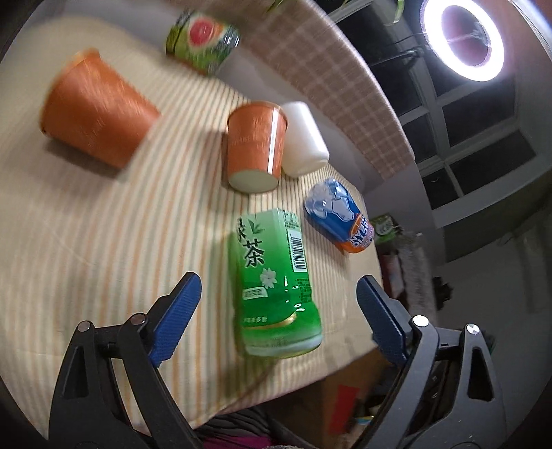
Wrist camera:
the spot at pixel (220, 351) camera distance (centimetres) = 15
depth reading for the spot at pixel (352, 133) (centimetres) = 45
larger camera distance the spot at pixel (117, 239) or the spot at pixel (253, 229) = spot at pixel (253, 229)
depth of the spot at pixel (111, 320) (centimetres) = 10
